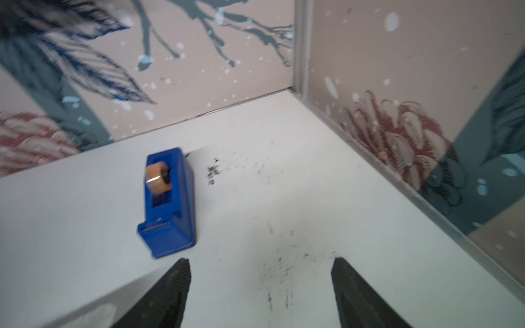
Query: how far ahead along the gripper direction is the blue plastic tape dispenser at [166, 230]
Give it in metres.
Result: 0.113 m
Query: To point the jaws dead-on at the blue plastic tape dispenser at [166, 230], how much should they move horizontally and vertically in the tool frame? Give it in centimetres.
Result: 12.3 cm to the left; 9.1 cm down
